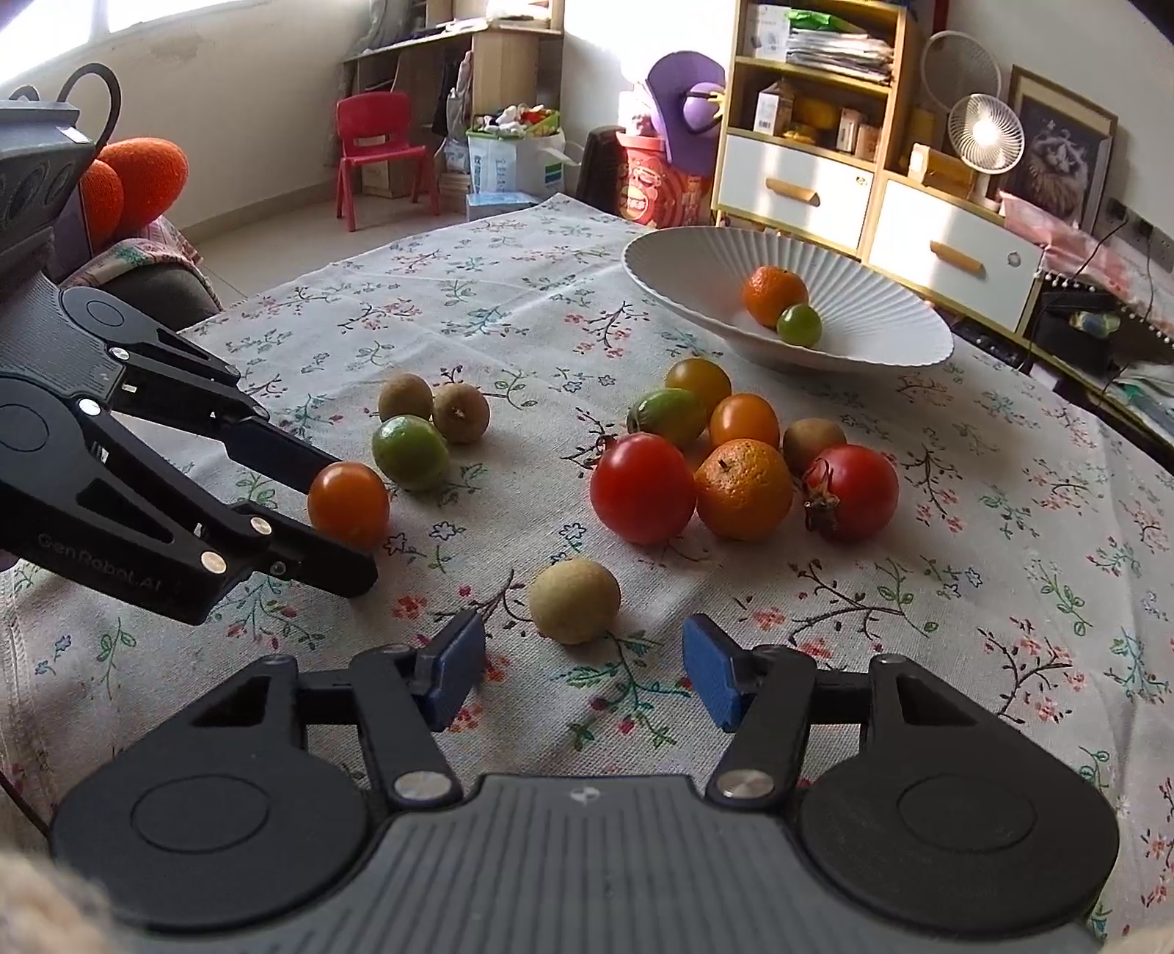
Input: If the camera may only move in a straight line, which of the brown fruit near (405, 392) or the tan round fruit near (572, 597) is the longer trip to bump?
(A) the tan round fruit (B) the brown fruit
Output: B
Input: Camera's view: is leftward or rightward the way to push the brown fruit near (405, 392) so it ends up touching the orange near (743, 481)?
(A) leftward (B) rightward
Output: B
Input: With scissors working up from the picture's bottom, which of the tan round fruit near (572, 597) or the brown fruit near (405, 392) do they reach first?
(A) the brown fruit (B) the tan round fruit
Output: B
